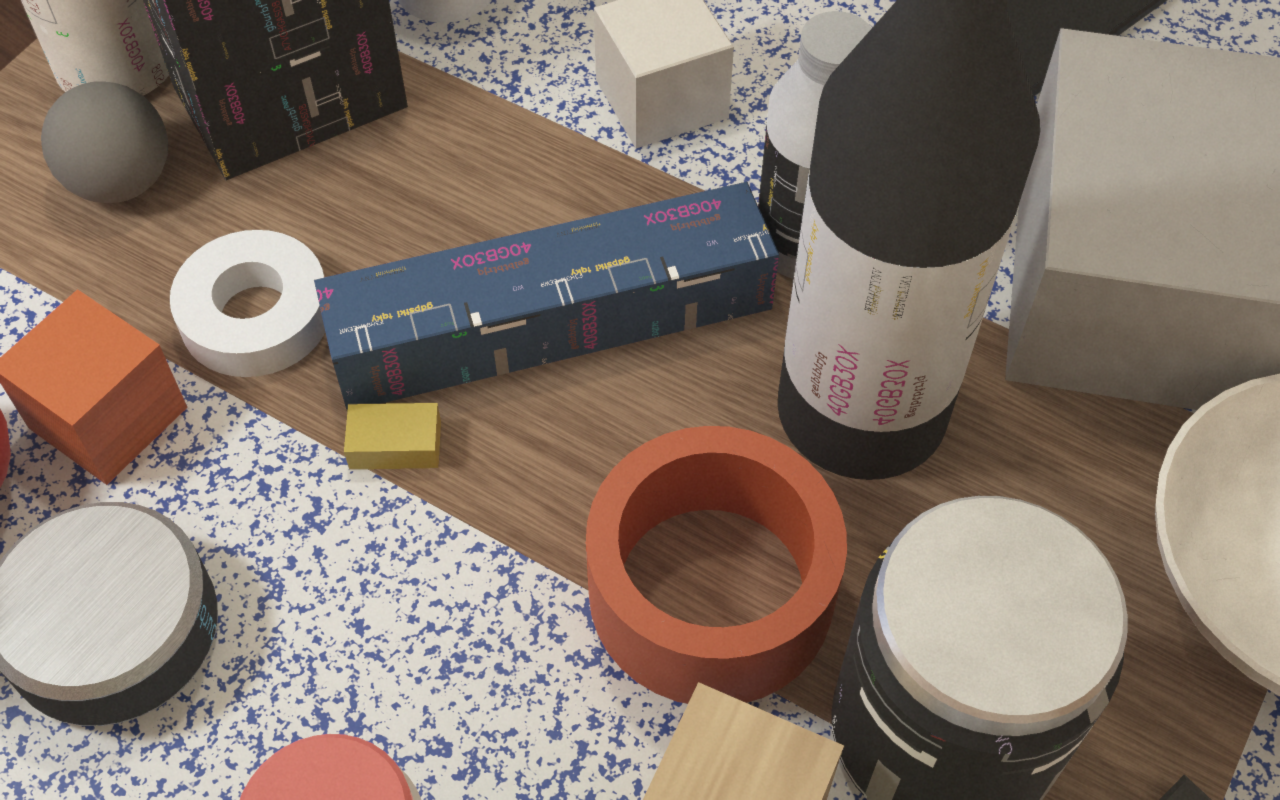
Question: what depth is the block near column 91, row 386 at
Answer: 642 mm.

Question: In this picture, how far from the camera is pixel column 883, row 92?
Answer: 507 mm.

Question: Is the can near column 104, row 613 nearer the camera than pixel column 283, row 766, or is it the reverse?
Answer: Pixel column 283, row 766.

